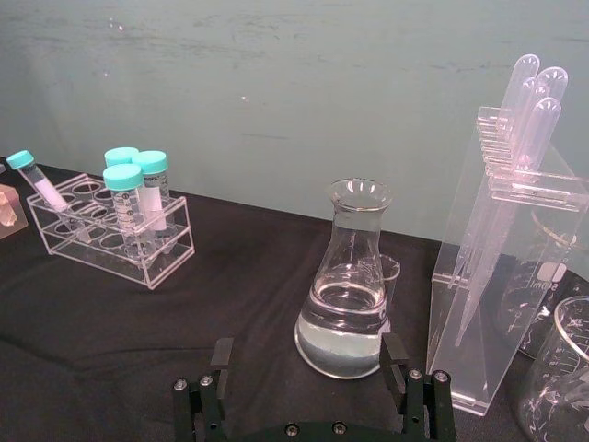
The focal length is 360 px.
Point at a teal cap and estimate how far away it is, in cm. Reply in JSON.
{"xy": [121, 177], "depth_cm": 32.8}
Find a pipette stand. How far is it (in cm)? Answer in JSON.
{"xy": [543, 203], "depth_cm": 18.5}
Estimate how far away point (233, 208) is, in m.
0.53
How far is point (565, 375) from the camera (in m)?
0.23
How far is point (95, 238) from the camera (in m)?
0.43
